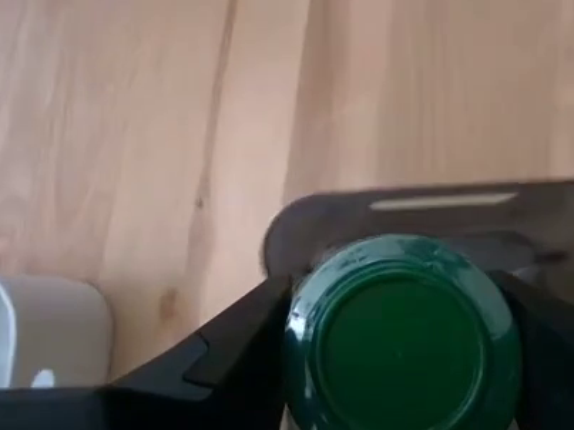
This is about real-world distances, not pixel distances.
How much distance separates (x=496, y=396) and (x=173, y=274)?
0.655ft

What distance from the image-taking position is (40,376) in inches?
7.48

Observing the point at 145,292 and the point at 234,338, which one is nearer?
the point at 234,338

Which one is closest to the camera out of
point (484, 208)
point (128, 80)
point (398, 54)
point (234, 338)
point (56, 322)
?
point (234, 338)

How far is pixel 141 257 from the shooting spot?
0.256m

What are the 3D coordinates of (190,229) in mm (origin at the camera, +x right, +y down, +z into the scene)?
(-51, 8, 253)

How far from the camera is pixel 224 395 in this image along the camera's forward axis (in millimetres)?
62

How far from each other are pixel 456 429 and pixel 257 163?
0.193m

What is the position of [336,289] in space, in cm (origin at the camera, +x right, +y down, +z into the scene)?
(0.9, 1.3, 8.2)

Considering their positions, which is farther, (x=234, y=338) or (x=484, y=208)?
(x=484, y=208)

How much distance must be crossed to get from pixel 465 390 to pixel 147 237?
0.684ft

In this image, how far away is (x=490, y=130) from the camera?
23.5 centimetres

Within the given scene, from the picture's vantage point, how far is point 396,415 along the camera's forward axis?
0.079m

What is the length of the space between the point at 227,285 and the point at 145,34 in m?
0.150

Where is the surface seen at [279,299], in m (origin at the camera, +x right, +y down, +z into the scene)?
(-0.001, 0.016, 0.089)

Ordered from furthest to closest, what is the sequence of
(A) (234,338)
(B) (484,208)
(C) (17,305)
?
1. (B) (484,208)
2. (C) (17,305)
3. (A) (234,338)

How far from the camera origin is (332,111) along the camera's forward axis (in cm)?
24.9

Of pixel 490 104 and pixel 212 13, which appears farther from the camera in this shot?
pixel 212 13

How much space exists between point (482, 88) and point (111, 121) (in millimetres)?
204

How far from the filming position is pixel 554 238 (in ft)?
0.727

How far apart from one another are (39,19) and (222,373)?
11.46 inches

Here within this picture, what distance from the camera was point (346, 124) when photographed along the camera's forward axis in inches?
9.74

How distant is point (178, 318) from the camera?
0.814 feet
